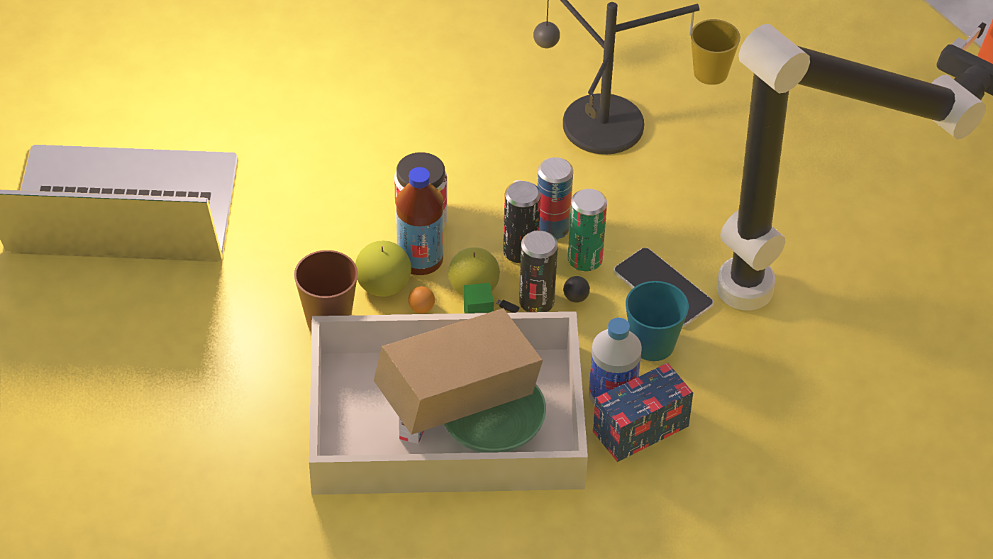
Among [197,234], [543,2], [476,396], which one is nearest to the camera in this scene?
[476,396]

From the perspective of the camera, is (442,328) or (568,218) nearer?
(442,328)

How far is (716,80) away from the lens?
139.98 inches

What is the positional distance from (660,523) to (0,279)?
1.06m

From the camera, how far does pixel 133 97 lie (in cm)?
365.5

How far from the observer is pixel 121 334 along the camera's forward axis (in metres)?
3.33

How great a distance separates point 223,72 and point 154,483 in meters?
0.82

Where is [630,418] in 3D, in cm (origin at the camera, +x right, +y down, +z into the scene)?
(18.6, 19.2, 314.7)

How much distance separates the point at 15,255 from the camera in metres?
3.43

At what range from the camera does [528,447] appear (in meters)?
3.21

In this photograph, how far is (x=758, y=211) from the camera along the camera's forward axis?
3237 millimetres

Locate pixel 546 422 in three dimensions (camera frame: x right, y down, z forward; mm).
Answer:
(71, 203, 3236)

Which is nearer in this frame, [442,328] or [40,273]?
[442,328]

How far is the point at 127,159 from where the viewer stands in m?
3.55

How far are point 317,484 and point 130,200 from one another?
0.49 meters

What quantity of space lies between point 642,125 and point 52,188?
92.7cm

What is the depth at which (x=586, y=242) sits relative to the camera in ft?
11.07

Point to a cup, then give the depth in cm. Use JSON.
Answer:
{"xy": [713, 50], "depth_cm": 358.0}
